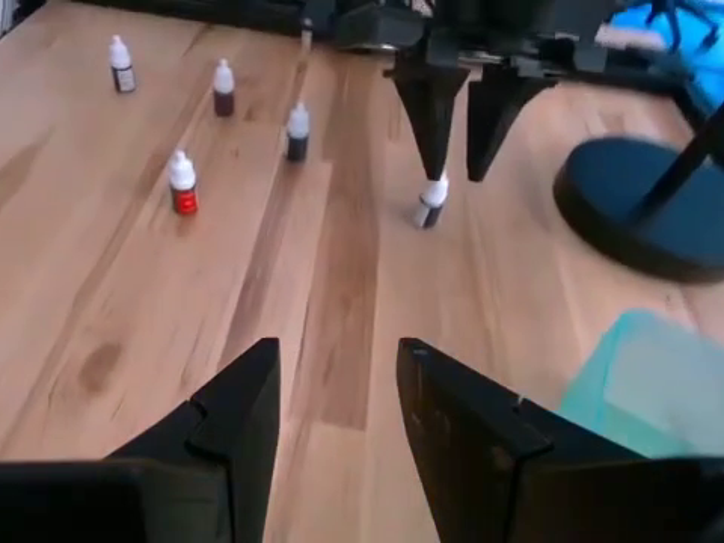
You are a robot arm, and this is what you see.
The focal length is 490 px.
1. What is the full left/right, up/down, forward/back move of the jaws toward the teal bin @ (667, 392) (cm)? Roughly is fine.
right by 20, down by 10, forward by 14
